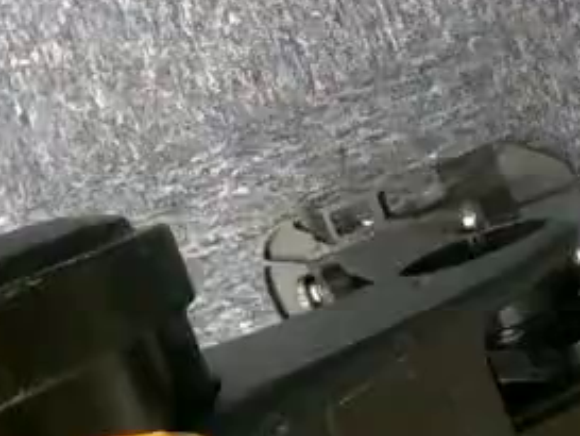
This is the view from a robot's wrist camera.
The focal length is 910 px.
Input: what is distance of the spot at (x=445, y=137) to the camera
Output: 55.6 cm
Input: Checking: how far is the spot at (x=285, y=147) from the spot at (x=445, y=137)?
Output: 10.4 cm
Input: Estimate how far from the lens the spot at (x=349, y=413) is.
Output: 15.6 cm
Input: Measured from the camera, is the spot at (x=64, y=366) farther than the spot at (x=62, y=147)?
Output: no
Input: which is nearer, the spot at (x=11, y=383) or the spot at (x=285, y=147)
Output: the spot at (x=11, y=383)
